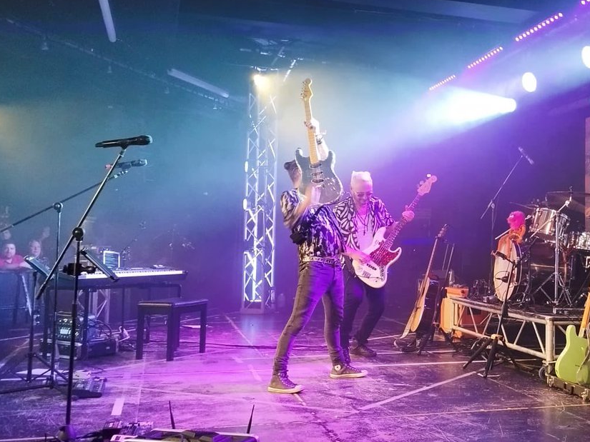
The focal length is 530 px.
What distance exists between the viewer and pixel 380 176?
1191 centimetres

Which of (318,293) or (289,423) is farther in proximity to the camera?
(318,293)

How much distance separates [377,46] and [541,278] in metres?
5.17

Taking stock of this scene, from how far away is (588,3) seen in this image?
20.7ft

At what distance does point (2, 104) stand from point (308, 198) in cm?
903

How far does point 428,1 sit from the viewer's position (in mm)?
7588

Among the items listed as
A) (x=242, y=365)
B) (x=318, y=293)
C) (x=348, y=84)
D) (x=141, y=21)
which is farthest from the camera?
(x=348, y=84)

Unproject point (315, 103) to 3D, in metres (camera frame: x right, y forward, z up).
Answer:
(0.48, 11.97, 2.66)

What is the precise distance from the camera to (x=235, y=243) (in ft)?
41.6

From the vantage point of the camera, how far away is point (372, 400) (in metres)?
4.62

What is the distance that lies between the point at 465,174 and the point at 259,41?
199 inches

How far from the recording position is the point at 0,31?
8581 mm

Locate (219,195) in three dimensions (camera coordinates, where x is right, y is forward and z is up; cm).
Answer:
(-177, 1287, 62)

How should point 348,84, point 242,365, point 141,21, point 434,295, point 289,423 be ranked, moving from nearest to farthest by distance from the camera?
point 289,423 < point 242,365 < point 434,295 < point 141,21 < point 348,84

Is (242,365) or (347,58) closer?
(242,365)

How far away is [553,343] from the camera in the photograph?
5.33m

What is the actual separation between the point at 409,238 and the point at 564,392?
658cm

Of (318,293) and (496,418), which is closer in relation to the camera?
(496,418)

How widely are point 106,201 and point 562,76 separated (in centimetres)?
938

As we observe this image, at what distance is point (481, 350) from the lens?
19.5 ft

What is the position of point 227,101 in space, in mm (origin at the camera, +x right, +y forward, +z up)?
(-1603, 12951, 2894)

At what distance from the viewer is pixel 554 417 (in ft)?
13.6

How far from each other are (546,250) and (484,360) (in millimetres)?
1842
